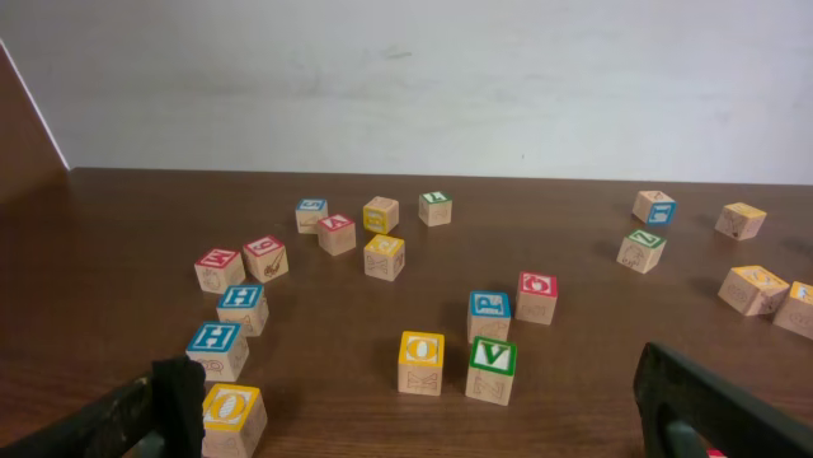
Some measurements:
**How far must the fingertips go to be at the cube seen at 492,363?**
198 mm

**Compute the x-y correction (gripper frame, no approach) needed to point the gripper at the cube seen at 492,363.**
right 58 mm; down 129 mm

